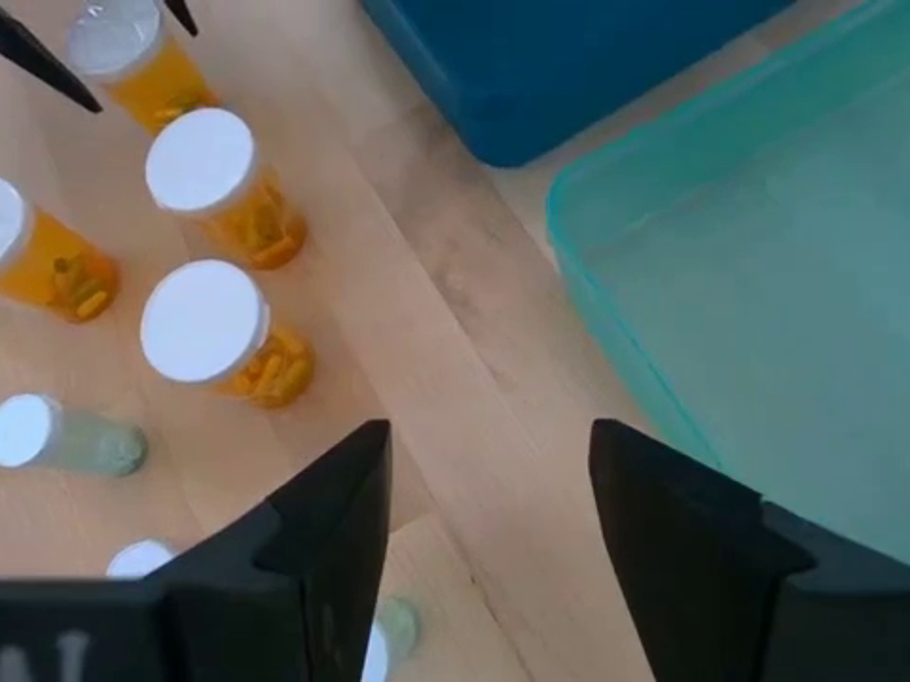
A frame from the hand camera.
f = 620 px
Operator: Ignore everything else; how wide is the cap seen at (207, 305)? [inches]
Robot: Roughly 1.7 in.
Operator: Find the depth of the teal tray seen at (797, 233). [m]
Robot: Close to 0.246 m.
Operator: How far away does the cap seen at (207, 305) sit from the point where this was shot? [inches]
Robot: Somewhere near 8.1 in.
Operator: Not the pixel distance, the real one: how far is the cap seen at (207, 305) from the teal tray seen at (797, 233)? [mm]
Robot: It's about 229 mm.
